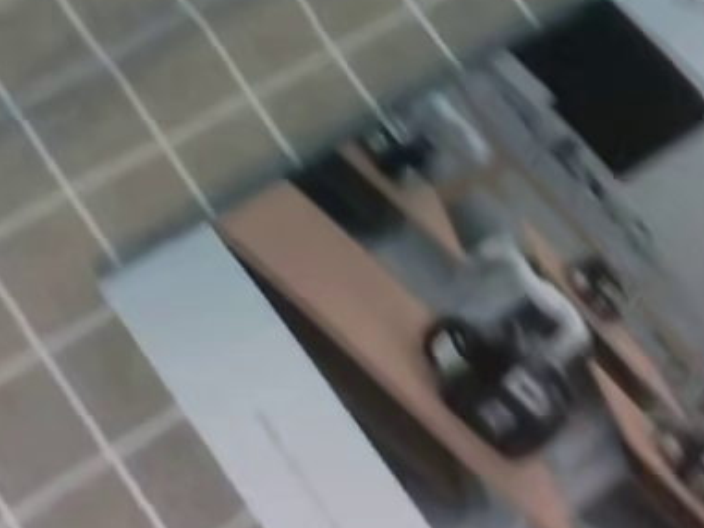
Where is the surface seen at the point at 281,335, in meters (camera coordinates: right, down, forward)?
(-0.026, 0.026, 0.410)

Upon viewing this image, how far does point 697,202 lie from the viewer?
1.431ft

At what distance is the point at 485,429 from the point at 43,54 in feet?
0.719

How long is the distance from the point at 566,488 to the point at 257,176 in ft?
0.532

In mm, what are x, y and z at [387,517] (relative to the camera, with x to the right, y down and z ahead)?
(12, 90, 399)

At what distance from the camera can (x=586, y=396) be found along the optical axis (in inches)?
16.34

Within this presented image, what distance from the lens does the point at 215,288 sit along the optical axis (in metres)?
0.412

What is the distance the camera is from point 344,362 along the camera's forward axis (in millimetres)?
409

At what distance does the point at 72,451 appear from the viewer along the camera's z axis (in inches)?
15.67

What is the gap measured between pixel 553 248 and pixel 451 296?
0.044 m

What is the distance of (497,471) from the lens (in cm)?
40.6

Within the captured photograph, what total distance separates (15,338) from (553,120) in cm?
21.8

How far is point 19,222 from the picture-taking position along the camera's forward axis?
1.367ft

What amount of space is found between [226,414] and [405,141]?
0.406 feet

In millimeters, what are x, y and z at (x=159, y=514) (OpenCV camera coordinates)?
(-66, 87, 395)

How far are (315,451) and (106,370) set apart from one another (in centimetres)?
8.0

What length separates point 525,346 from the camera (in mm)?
416

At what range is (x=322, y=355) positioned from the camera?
0.409m
